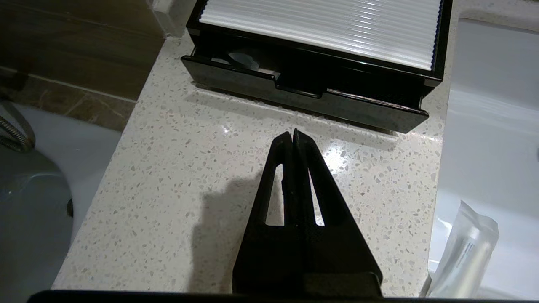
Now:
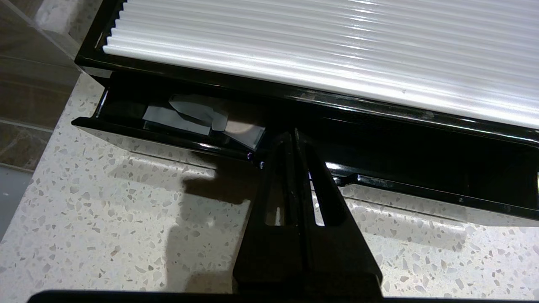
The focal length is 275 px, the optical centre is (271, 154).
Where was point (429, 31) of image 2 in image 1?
[369, 17]
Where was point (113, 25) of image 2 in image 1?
[204, 8]
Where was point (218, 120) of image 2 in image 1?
[254, 65]
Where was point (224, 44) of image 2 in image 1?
[261, 20]
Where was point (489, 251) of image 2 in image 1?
[409, 152]
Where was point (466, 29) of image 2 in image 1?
[389, 17]
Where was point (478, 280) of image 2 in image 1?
[400, 167]
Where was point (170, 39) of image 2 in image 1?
[233, 16]
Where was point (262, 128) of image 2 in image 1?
[279, 73]
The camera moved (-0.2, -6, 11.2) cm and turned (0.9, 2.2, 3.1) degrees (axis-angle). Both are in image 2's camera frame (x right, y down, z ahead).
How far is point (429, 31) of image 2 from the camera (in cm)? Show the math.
In image 1: (369, 17)
Lens distortion: small
With the camera's turn undone = (369, 17) rotated by (-0.9, -2.2, -3.1) degrees = (349, 19)
Disparity in x = 349 - 429 = -80 px
Pixels from centre = 349 - 271 = 78 px
Depth = (focal length * move right - pixels from centre * move ahead) / disparity = (275 * (-0.2) - 78 * 11.2) / (-80) = (-55 - 873.6) / (-80) = -928.6 / (-80) = 11.6 cm
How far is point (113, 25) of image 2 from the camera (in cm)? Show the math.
In image 1: (204, 8)
Lens distortion: small
With the camera's turn undone = (204, 8) rotated by (-0.9, -2.2, -3.1) degrees = (186, 16)
Disparity in x = 186 - 113 = 73 px
Pixels from centre = 186 - 271 = -85 px
Depth = (focal length * move right - pixels from centre * move ahead) / disparity = (275 * (-0.2) - (-85) * 11.2) / 73 = (-55 - (-952)) / 73 = 897 / 73 = 12.3 cm
